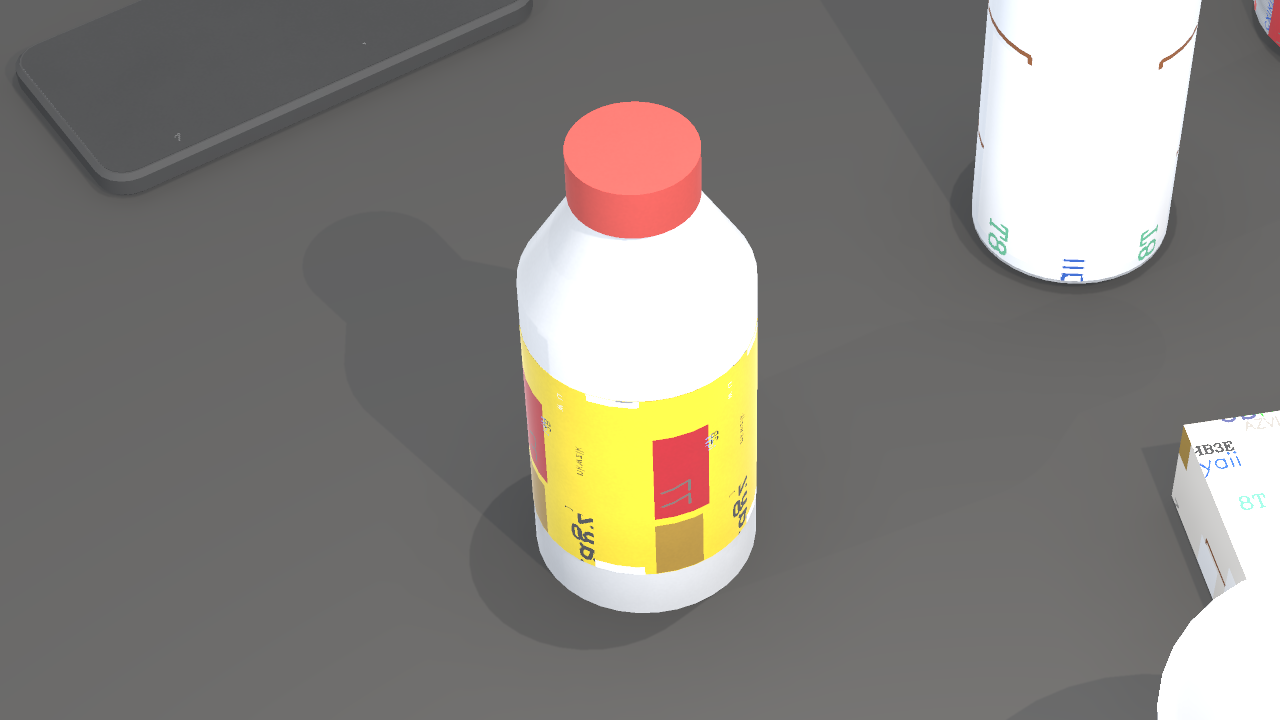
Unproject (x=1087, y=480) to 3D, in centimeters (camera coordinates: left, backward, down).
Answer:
(-11.3, -72.6, 3.0)

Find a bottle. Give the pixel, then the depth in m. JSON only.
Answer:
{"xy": [640, 369], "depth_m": 0.637}

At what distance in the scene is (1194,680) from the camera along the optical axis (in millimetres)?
567

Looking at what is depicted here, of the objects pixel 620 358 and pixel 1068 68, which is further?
pixel 1068 68

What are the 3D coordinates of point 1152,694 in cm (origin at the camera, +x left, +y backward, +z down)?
(-12.1, -68.0, 7.9)

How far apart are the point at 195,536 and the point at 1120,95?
0.841 feet

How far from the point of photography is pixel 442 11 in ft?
2.772

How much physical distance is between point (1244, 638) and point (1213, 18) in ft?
1.040

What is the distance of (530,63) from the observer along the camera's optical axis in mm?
841

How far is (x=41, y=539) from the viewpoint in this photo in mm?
721

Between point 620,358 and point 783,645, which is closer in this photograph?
point 620,358

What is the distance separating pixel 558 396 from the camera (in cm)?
65.4

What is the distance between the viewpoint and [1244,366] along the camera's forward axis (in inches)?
29.57

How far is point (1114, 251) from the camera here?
2.496 feet

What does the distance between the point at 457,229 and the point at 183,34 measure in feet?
0.368

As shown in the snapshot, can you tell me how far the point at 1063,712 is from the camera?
26.65 inches

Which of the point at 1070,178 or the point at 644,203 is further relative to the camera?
the point at 1070,178

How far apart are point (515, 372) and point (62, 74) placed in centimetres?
17.5
